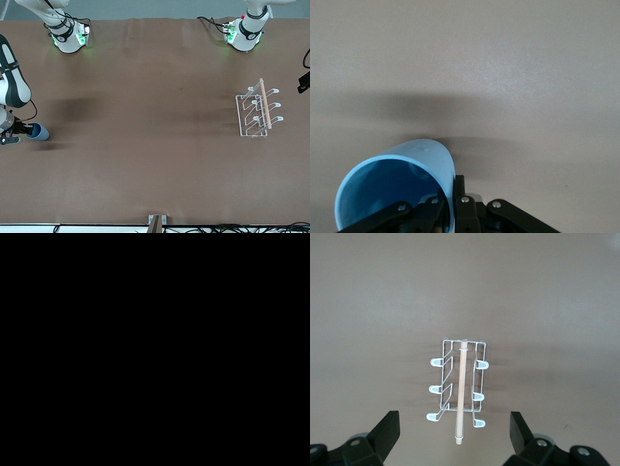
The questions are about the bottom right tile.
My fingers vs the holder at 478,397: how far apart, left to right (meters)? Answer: right 0.039 m
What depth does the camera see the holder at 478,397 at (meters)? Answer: 0.458 m
